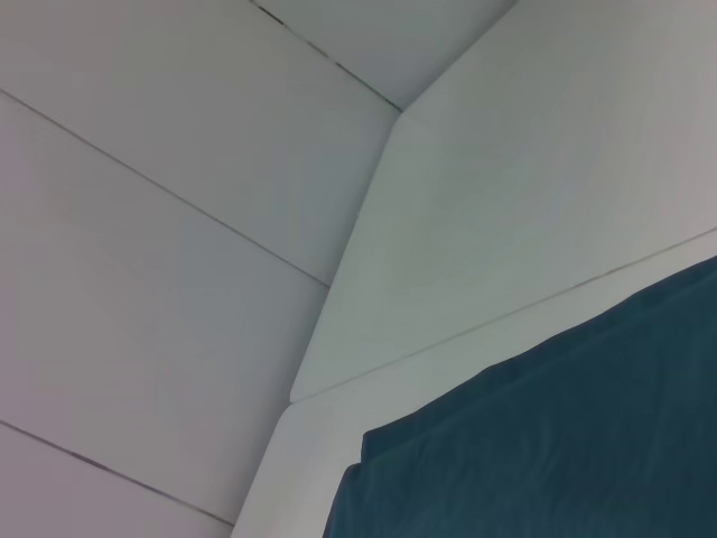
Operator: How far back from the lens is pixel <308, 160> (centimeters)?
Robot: Roughly 110.9 cm.
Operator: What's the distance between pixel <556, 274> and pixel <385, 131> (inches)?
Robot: Around 27.8 in, point to point.
